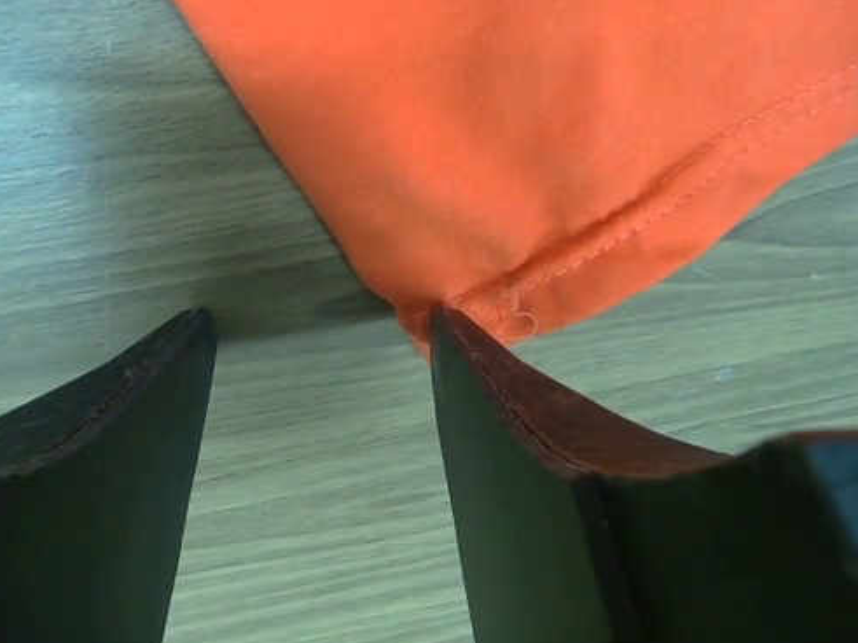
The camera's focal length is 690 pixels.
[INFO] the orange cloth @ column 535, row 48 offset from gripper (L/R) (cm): right 4.1
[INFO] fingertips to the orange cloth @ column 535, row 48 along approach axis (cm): 2.8
